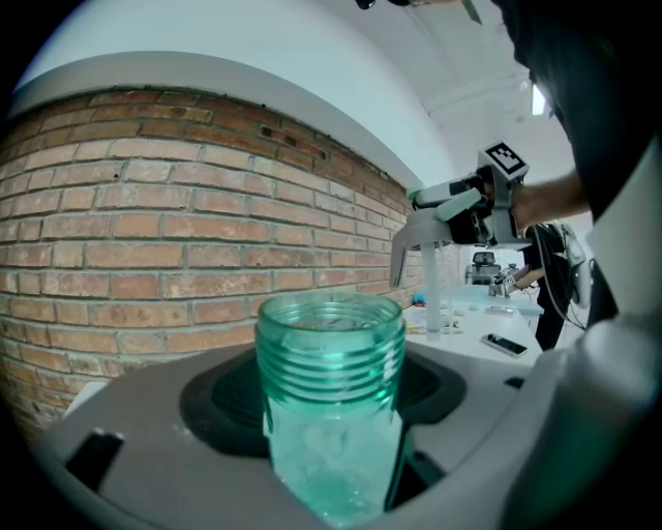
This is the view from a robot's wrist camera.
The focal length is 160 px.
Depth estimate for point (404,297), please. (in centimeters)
80.9
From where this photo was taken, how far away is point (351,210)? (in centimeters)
54.0
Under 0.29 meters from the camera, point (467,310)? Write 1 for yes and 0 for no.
0
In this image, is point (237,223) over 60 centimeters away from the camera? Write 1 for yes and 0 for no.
0
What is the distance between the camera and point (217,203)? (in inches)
11.2
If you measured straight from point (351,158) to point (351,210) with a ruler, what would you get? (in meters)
0.224
